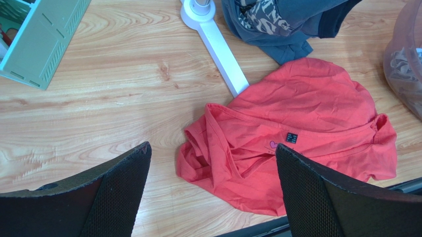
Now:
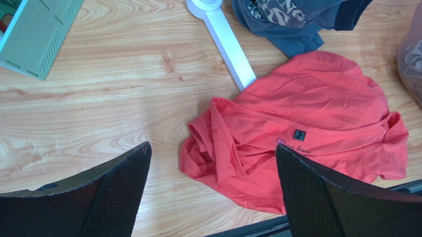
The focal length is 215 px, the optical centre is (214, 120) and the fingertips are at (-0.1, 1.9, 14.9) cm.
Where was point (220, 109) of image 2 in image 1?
[215, 115]
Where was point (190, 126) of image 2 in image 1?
[186, 131]
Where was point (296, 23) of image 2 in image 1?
[282, 32]
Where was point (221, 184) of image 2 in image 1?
[217, 187]
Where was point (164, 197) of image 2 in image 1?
[161, 202]
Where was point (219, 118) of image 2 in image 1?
[214, 123]
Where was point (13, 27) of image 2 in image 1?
[17, 41]
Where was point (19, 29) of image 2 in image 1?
[23, 42]
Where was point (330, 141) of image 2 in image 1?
[321, 143]
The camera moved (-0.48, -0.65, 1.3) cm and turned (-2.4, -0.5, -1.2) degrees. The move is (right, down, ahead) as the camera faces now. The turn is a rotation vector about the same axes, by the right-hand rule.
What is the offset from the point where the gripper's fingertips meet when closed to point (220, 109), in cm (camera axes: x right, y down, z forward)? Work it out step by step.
Match in image 1: (215, 115)
Lens distortion: small
Corrected for the turn = (215, 115) rotated by (2.4, 0.5, 1.2) degrees = (217, 106)
Parallax in x = 217 - 220 = -3 px, too small to triangulate
Estimated depth ≈ 34.0 cm
Right of the camera = (x - centre x) × depth / focal length = (220 - 214) × 34.0 / 215 = 0.9 cm
Down from the camera = (y - centre y) × depth / focal length = (109 - 120) × 34.0 / 215 = -1.7 cm
From the fingertips = (right, down, depth) - fingertips = (0.9, -1.7, 34.0) - (-0.1, 1.9, 14.9) = (1.0, -3.6, 19.1) cm
Between the fingers? no
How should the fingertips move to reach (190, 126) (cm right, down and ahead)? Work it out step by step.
Match in image 1: (186, 131)
Lens distortion: small
Corrected for the turn = (186, 131) rotated by (2.4, 0.5, 1.2) degrees = (188, 121)
Parallax in y = 121 - 126 = -5 px, too small to triangulate
Estimated depth ≈ 33.8 cm
Right of the camera = (x - centre x) × depth / focal length = (190 - 214) × 33.8 / 215 = -3.8 cm
Down from the camera = (y - centre y) × depth / focal length = (126 - 120) × 33.8 / 215 = 0.9 cm
From the fingertips = (right, down, depth) - fingertips = (-3.8, 0.9, 33.8) - (-0.1, 1.9, 14.9) = (-3.7, -1.0, 18.9) cm
Between the fingers? no
